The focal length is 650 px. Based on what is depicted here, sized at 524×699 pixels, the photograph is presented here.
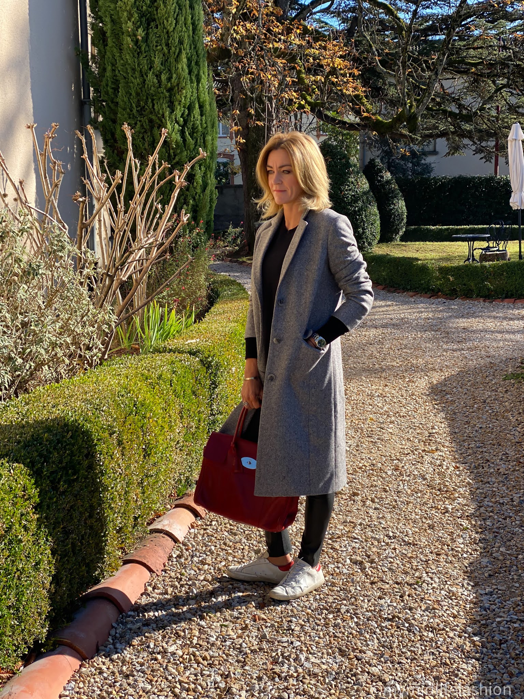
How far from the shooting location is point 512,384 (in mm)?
6074

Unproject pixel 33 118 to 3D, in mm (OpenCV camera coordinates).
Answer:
(-2206, -2233, 6246)

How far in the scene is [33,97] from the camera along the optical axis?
244 inches

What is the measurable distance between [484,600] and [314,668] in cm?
87

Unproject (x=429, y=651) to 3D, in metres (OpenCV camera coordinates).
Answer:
(0.63, 1.13, 2.41)

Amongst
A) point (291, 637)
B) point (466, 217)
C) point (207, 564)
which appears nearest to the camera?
point (291, 637)

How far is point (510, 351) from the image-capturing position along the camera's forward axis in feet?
24.5

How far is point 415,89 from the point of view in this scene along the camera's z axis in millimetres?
14617

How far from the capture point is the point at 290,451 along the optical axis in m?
2.46

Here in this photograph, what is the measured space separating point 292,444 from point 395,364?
4892 millimetres

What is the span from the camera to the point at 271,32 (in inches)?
467

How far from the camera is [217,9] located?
9.89 m

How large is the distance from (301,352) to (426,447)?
99.3 inches

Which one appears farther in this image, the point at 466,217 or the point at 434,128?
the point at 466,217

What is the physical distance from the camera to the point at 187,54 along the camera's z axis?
6887 millimetres

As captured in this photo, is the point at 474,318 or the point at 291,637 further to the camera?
the point at 474,318

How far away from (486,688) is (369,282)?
59.4 inches

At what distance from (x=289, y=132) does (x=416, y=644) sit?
80.1 inches

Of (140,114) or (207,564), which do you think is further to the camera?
(140,114)

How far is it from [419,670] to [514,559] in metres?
1.03

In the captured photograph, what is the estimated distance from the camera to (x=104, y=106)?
693 centimetres

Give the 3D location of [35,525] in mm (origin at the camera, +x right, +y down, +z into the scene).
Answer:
(-786, 610, 2244)

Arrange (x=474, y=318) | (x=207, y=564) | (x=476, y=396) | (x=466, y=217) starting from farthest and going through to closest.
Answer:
1. (x=466, y=217)
2. (x=474, y=318)
3. (x=476, y=396)
4. (x=207, y=564)
